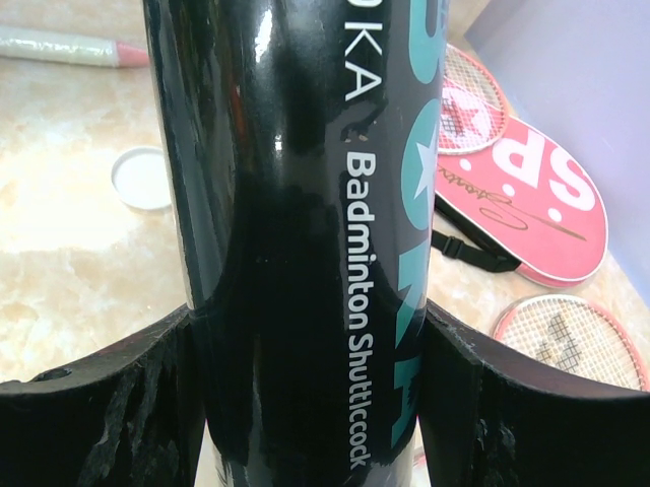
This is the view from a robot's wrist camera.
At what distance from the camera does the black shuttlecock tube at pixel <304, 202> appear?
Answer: 7.6 centimetres
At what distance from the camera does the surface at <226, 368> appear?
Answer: 9.4 centimetres
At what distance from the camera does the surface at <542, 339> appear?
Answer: 45.4 centimetres
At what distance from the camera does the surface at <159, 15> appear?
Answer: 7.3 centimetres
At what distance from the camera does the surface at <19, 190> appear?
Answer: 32.4 centimetres
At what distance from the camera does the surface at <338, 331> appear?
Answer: 8.7 centimetres
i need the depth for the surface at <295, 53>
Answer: 6.7 centimetres
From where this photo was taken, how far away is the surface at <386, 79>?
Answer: 7.2 centimetres
